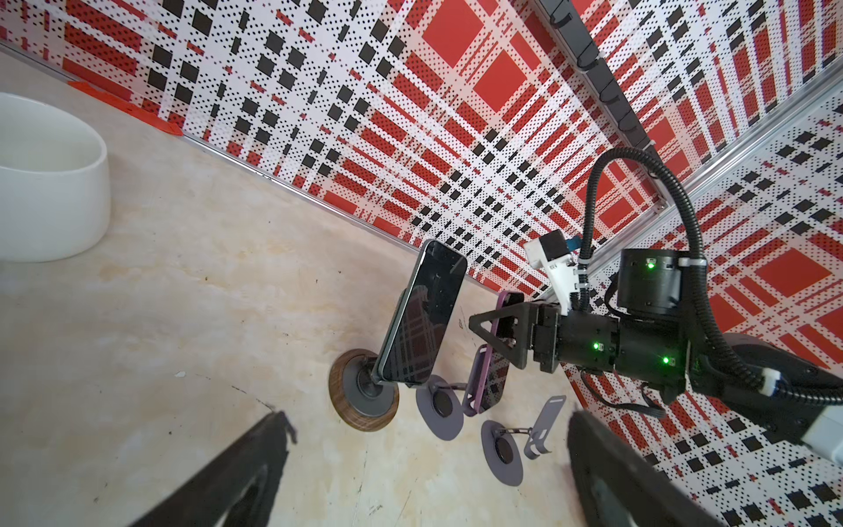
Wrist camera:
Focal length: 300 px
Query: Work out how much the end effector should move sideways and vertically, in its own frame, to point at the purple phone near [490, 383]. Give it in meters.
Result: right 0.082 meters, down 0.208 meters
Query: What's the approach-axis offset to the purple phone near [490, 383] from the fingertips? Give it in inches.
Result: 8.0 inches
